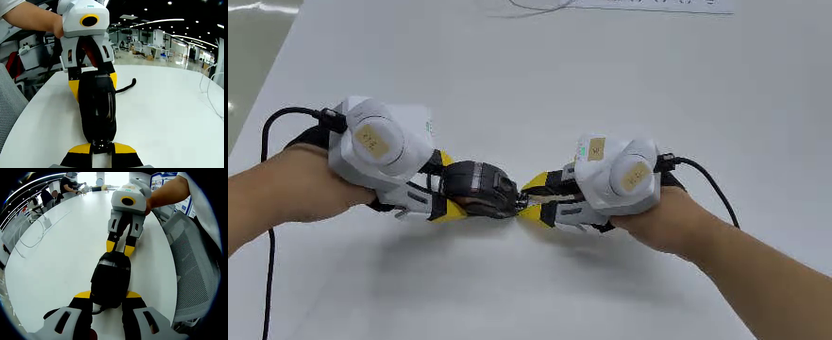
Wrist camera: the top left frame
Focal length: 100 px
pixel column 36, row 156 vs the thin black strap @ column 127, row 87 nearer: Pixel column 36, row 156.
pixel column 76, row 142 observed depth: 0.115 m.
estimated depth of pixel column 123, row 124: 0.152 m.
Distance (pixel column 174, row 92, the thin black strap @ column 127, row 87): 0.154 m.
